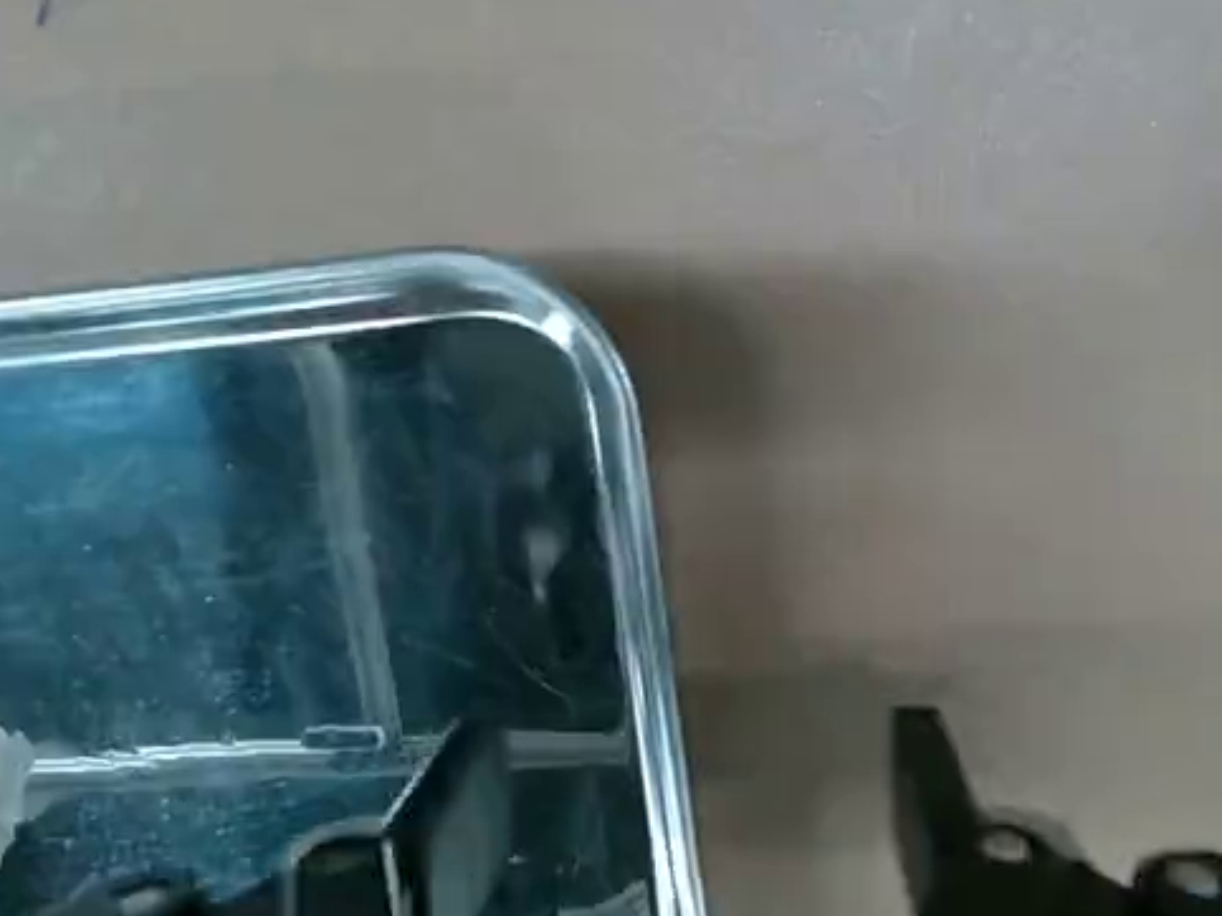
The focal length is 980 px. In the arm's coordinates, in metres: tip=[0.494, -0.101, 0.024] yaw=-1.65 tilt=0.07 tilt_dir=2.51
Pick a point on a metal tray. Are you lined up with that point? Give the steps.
Metal tray: at (282, 519)
Where the gripper would land: (715, 688)
Offset right in the image ~ -0.071 m
Offset up in the image ~ 0.033 m
Image right, in the arm's axes = (cos(yaw), sin(yaw)) = (cos(-1.65), sin(-1.65)) = (-0.079, -0.997)
Image up, in the arm's axes = (-sin(yaw), cos(yaw)) = (0.997, -0.079)
Move = offset right * image right + offset up * image up = -0.071 * (-0.079, -0.997) + 0.033 * (0.997, -0.079) = (0.039, 0.068) m
Target = tip + move = (0.494, -0.101) + (0.039, 0.068) = (0.533, -0.033) m
Distance to move = sqrt(0.039**2 + 0.068**2) = 0.078 m
Lined up (within 0.02 m)? 0.078 >= 0.02, so no
